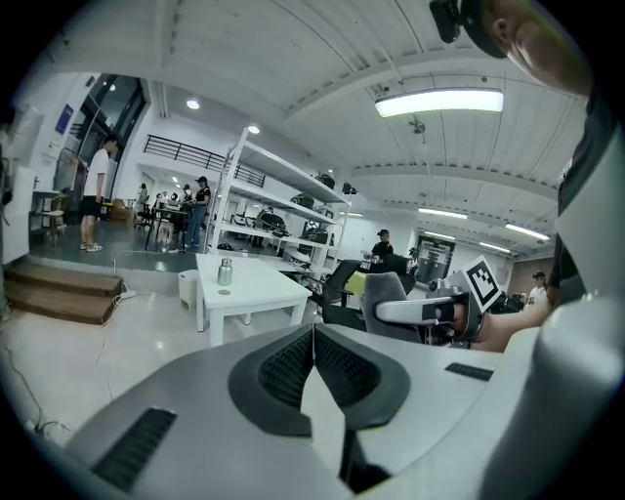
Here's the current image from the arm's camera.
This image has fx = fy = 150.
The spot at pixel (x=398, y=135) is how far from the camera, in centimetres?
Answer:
approximately 164.1 cm
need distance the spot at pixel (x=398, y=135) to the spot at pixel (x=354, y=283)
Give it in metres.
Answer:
approximately 2.612 m
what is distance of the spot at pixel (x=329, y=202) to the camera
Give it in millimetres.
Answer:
approximately 2804 mm
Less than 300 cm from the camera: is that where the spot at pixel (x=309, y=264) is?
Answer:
yes
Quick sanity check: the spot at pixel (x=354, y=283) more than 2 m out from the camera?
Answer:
yes
